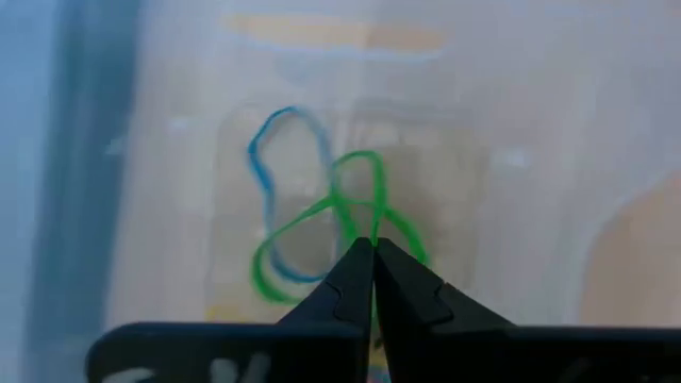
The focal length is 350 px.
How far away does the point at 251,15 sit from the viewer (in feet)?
0.461

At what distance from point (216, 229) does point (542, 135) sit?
13.7cm

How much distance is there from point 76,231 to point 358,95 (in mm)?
142

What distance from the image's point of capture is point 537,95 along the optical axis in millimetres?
128

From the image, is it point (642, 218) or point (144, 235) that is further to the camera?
point (144, 235)

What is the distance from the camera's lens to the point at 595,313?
0.431ft

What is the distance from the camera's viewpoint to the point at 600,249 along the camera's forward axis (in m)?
0.129

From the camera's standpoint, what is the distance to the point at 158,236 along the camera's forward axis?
155 mm

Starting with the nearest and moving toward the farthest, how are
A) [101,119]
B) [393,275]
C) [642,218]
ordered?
[393,275] → [642,218] → [101,119]

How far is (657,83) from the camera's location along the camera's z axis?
12.2 cm

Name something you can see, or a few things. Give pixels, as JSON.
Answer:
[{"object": "green band", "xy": [345, 228]}]

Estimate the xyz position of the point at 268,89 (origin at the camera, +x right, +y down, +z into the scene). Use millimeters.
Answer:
(-31, -44, 142)

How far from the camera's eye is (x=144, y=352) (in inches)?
1.41

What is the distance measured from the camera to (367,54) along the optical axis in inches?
5.33

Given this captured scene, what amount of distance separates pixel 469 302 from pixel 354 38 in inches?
4.31

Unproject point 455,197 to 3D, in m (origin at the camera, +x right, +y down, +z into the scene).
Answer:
(0.044, 0.001, 0.135)

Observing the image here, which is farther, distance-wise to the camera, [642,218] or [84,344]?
[84,344]
